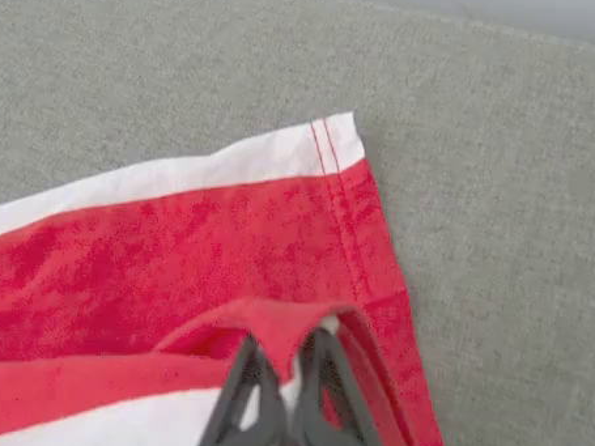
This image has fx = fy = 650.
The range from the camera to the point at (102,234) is 23.7 cm.
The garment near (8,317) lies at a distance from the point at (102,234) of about 4.4 cm.
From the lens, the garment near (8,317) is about 22.0 cm away.
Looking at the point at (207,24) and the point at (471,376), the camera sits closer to the point at (471,376).
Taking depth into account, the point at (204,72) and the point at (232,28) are 2.7 cm apart.
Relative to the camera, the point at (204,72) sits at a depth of 29.1 cm.
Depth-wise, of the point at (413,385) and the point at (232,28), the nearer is the point at (413,385).
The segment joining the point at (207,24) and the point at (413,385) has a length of 19.6 cm.
